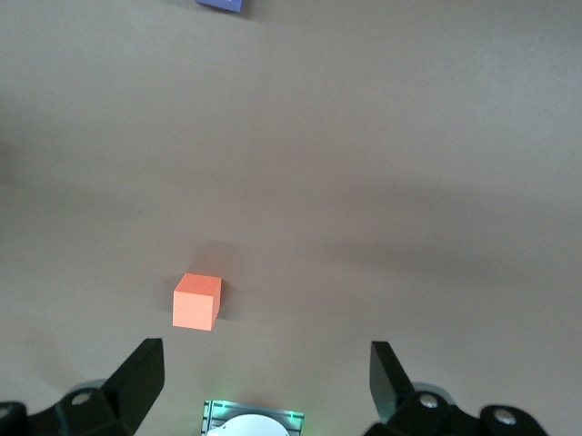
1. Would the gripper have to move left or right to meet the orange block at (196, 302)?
left
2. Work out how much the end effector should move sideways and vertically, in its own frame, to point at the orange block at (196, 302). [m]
0.131 left, then 0.107 down
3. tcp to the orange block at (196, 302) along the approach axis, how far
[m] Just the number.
0.357
